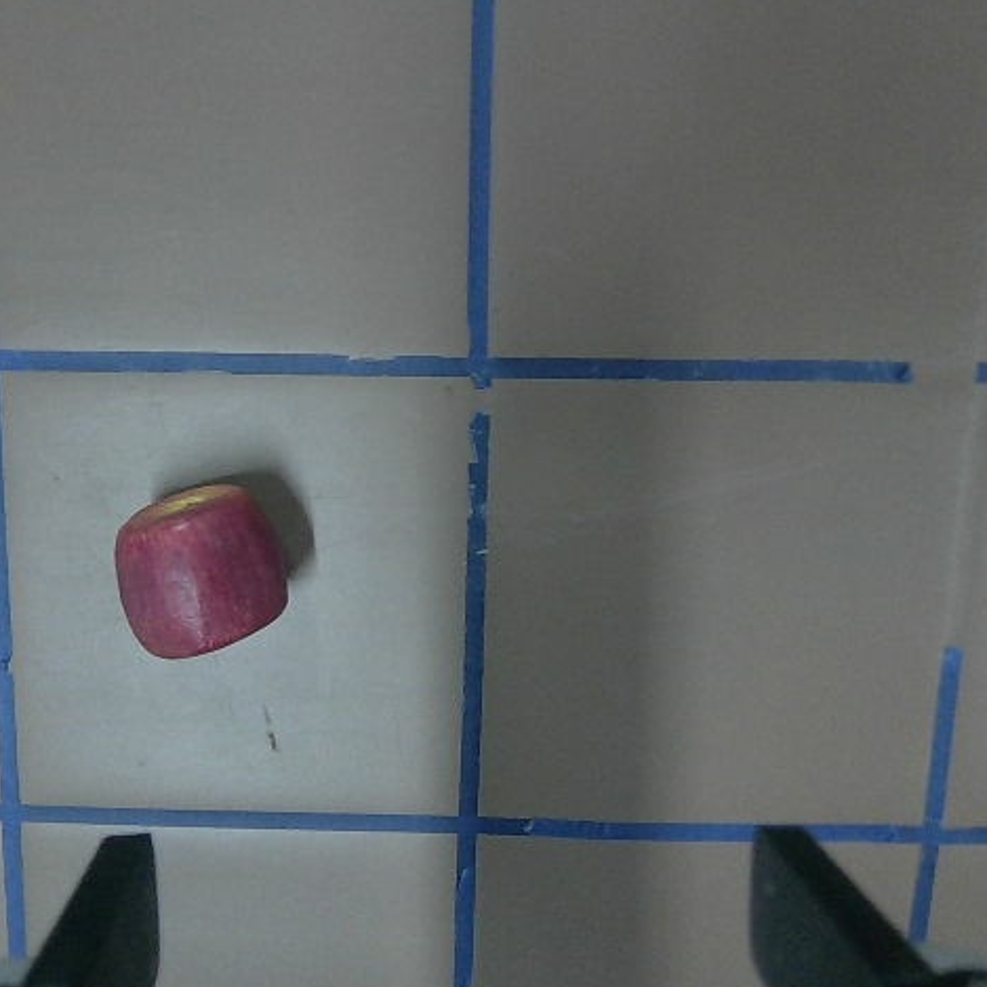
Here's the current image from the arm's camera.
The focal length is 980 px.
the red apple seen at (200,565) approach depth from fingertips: 276 mm
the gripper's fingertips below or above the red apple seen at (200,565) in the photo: below
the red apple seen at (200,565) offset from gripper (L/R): left 91 mm
